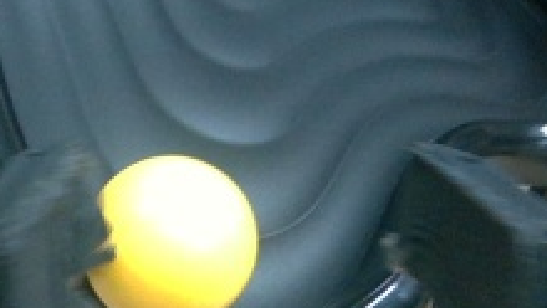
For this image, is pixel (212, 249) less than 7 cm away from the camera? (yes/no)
No.

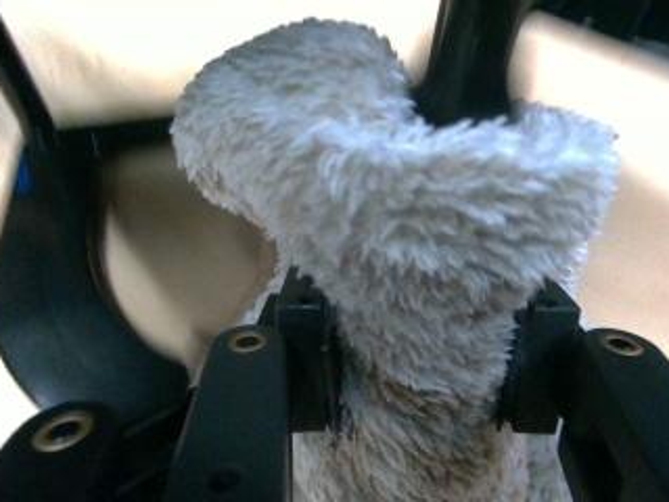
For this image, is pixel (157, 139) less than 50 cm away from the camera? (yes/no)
Yes.

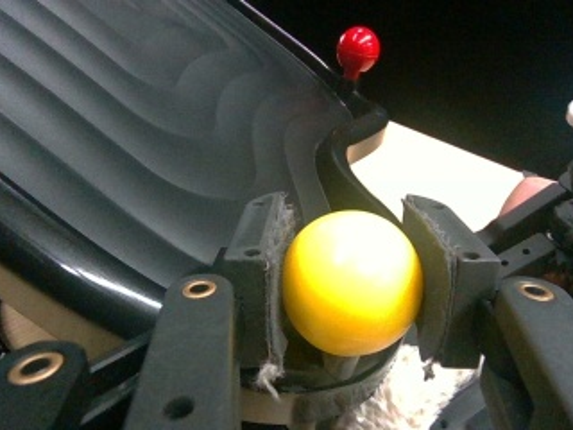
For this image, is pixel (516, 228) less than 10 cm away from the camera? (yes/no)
No.

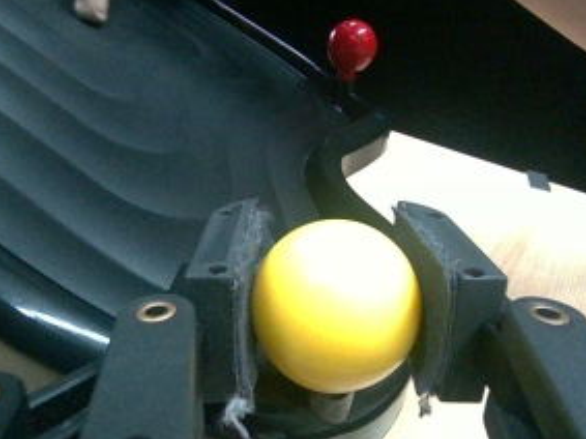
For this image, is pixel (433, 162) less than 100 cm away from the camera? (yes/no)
Yes.

